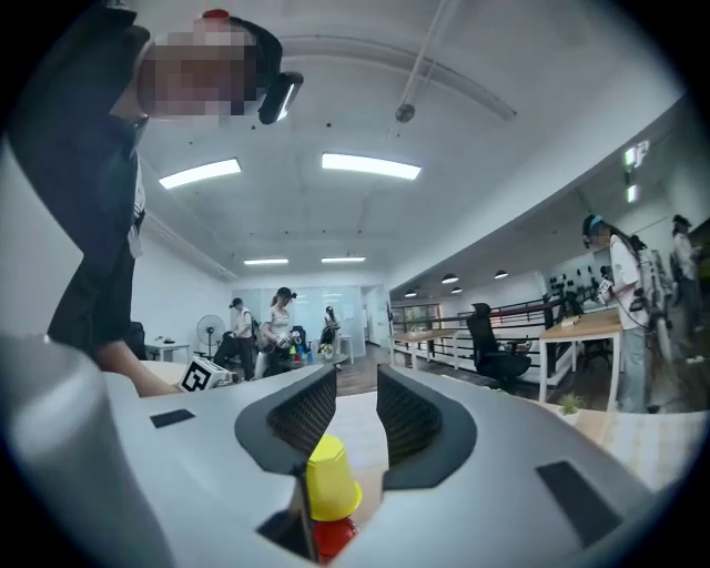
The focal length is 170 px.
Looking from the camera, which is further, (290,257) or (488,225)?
(290,257)

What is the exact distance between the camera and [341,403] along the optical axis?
659mm

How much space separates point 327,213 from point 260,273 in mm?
3024

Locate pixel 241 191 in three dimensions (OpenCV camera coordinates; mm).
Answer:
(-2285, -1838, 2710)

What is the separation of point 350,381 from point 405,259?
348.3 centimetres

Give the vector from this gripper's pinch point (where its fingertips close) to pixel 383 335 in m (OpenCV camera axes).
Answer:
(0.950, 1.755, 5.535)

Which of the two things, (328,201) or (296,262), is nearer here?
(328,201)

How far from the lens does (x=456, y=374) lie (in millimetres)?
2358

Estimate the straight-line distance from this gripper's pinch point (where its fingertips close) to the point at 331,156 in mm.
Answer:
2064

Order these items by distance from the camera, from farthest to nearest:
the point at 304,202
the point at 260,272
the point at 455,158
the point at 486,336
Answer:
the point at 260,272
the point at 304,202
the point at 455,158
the point at 486,336

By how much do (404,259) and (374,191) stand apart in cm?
224.0

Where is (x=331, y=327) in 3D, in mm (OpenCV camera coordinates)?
(-563, 999, 3691)

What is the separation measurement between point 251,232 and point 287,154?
8.810 feet

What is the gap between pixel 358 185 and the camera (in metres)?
3.037

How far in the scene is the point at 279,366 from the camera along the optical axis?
5.468 feet

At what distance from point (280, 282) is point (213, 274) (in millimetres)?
2024

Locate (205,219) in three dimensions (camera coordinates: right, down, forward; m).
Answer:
(-3.700, -1.591, 3.159)

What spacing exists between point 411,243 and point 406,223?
58.4cm

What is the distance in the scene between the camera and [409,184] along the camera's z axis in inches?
118.03

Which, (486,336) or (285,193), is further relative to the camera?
(285,193)

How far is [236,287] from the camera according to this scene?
15.485 feet

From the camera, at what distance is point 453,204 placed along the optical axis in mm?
2756

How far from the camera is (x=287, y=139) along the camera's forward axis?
1922 mm

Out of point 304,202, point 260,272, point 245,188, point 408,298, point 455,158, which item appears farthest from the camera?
point 408,298

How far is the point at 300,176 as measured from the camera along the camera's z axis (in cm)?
268.4

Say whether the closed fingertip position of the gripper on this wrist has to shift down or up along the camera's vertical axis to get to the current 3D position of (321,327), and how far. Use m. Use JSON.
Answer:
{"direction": "down", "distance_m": 1.310}

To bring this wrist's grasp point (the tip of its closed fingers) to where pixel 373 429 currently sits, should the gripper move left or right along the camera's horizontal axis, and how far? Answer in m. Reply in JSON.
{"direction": "right", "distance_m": 0.063}
